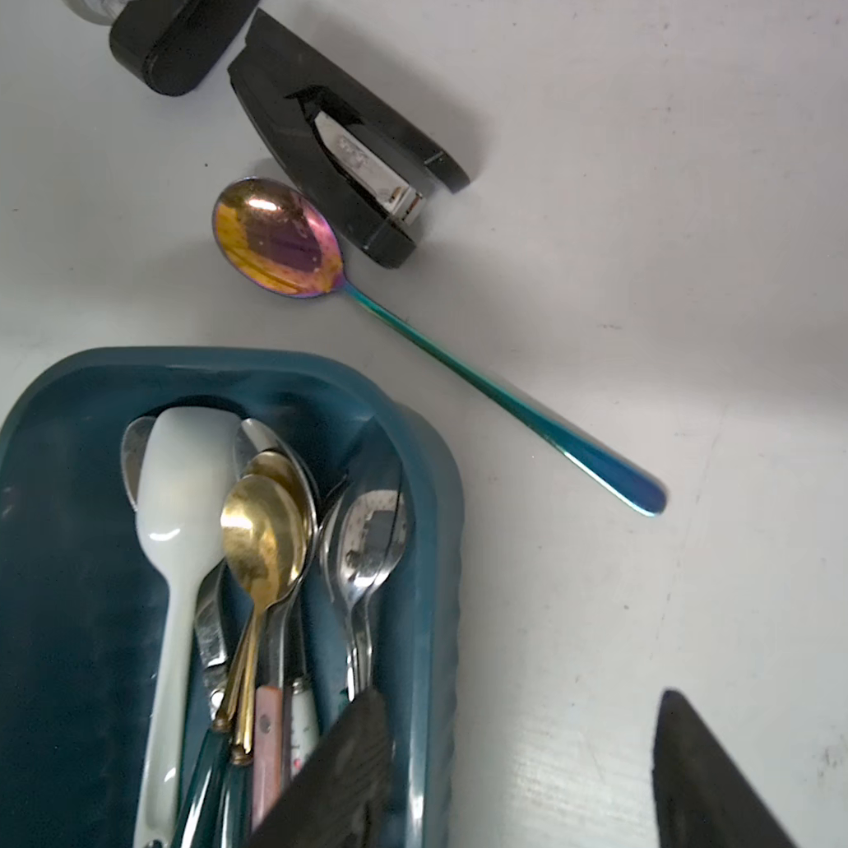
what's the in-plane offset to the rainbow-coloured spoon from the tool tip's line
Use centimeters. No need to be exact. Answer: 9 centimeters left, 5 centimeters up
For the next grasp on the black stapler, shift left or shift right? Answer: Left
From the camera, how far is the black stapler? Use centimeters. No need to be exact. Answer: 21 centimeters
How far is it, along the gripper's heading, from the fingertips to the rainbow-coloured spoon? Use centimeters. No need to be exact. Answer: 16 centimeters
